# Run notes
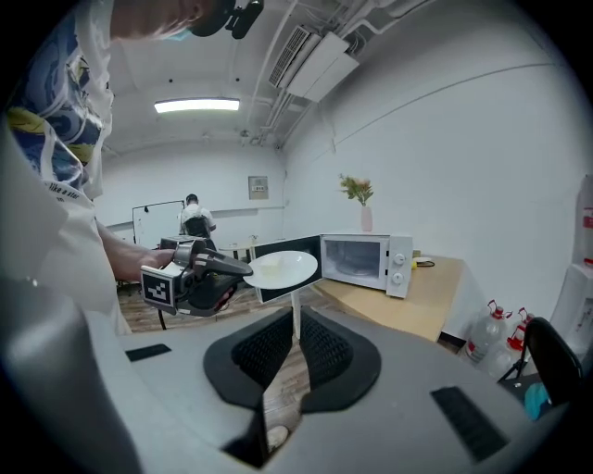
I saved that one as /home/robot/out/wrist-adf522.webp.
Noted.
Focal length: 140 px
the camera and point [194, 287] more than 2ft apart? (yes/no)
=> no
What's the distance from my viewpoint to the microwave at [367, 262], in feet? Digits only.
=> 2.0
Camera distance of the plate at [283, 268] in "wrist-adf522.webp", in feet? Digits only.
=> 0.9
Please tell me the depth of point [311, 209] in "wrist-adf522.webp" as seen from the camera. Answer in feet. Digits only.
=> 8.1
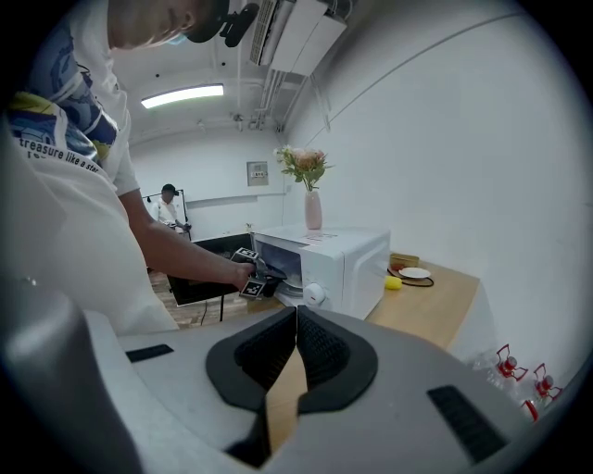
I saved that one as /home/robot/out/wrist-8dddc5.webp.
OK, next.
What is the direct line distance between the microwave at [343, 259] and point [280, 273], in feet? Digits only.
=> 1.0
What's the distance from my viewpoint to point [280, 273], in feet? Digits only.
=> 1.6
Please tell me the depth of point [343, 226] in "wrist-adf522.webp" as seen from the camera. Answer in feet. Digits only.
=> 6.1
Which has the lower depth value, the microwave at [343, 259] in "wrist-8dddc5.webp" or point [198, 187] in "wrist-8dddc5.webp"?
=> microwave at [343, 259] in "wrist-8dddc5.webp"
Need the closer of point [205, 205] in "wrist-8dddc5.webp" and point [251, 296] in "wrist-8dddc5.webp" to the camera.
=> point [251, 296] in "wrist-8dddc5.webp"
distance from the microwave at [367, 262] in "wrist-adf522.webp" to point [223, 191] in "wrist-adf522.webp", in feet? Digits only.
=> 10.1
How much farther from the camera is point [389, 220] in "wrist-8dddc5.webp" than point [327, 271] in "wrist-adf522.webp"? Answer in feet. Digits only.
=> 0.8
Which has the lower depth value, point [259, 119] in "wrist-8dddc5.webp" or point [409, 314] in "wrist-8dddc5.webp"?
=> point [409, 314] in "wrist-8dddc5.webp"
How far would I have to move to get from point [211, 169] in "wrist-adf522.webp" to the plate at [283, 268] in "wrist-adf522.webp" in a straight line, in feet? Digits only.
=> 10.8
